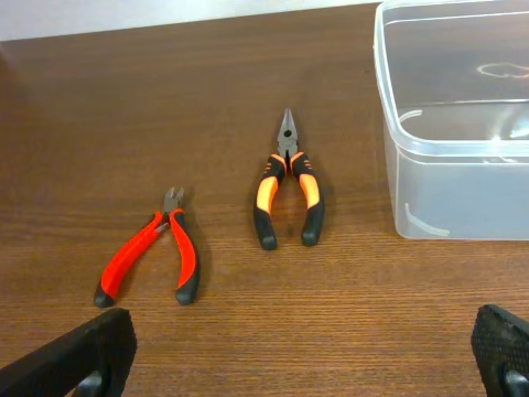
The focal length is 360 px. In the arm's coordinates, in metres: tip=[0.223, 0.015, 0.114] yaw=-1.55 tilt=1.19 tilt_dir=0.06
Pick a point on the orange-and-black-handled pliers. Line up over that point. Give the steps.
Orange-and-black-handled pliers: at (171, 216)
Where the gripper would land: below the picture
Error right in the picture ≈ -0.117 m
Error up in the picture ≈ 0.138 m
Picture right, in the arm's axes = (cos(yaw), sin(yaw)) = (cos(-1.55), sin(-1.55)) = (0.021, -1.000)
Picture up, in the arm's axes = (-sin(yaw), cos(yaw)) = (1.000, 0.021)
Move = error right · picture right + error up · picture up = -0.117 · (0.021, -1.000) + 0.138 · (1.000, 0.021) = (0.136, 0.120) m
Target = tip + move = (0.223, 0.015) + (0.136, 0.120) = (0.359, 0.135) m
Length of the move = √(0.136² + 0.120²) = 0.181 m
Lined up before moving (within 0.02 m)? 0.181 ≥ 0.02, so no
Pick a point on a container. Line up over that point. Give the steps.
Container: at (519, 78)
Where the gripper would land: below the picture
Error right in the picture ≈ 0.184 m
Error up in the picture ≈ 0.256 m
Picture right, in the arm's axes = (cos(yaw), sin(yaw)) = (cos(-1.55), sin(-1.55)) = (0.021, -1.000)
Picture up, in the arm's axes = (-sin(yaw), cos(yaw)) = (1.000, 0.021)
Move = error right · picture right + error up · picture up = 0.184 · (0.021, -1.000) + 0.256 · (1.000, 0.021) = (0.260, -0.179) m
Target = tip + move = (0.223, 0.015) + (0.260, -0.179) = (0.483, -0.164) m
Length of the move = √(0.260² + (-0.179)²) = 0.316 m
Lined up before moving (within 0.02 m)? 0.316 ≥ 0.02, so no
